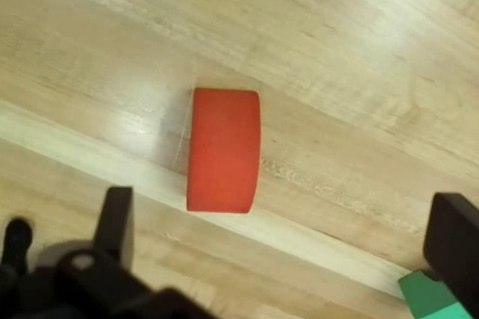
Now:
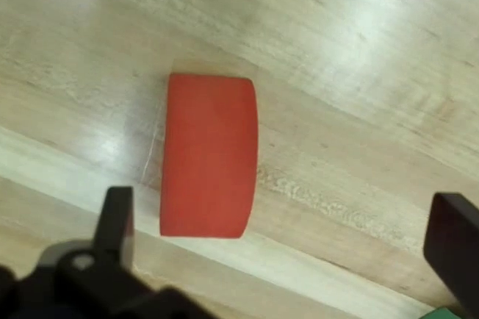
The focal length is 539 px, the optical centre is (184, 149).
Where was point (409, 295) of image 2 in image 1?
[389, 260]
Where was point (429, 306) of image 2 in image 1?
[407, 270]
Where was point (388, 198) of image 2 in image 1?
[369, 182]
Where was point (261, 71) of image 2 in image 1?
[265, 86]
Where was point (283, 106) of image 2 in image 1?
[283, 112]
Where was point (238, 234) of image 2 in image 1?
[246, 210]
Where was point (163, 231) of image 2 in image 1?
[189, 207]
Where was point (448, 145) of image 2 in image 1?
[416, 142]
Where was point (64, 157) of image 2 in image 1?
[113, 150]
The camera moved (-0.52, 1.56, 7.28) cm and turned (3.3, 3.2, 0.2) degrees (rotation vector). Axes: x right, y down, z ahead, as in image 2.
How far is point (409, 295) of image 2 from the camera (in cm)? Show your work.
Match in image 1: (389, 260)
Lens distortion: small
With the camera's turn undone = (389, 260) rotated by (-3.3, -3.2, -0.2) degrees = (358, 290)
Shift in x = 358 - 409 = -51 px
Pixels from centre = 358 - 184 = 174 px
Depth = (focal length * move right - pixels from centre * move ahead) / shift = (539 * (-0.52) - 174 * 7.28) / (-51) = (-280.28 - 1266.72) / (-51) = -1547 / (-51) = 30.3 cm
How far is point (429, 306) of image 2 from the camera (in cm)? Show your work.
Match in image 1: (407, 270)
Lens distortion: small
With the camera's turn undone = (407, 270) rotated by (-3.3, -3.2, -0.2) degrees = (376, 299)
Shift in x = 376 - 429 = -53 px
Pixels from centre = 376 - 184 = 192 px
Depth = (focal length * move right - pixels from centre * move ahead) / shift = (539 * (-0.52) - 192 * 7.28) / (-53) = (-280.28 - 1397.76) / (-53) = -1678.04 / (-53) = 31.7 cm
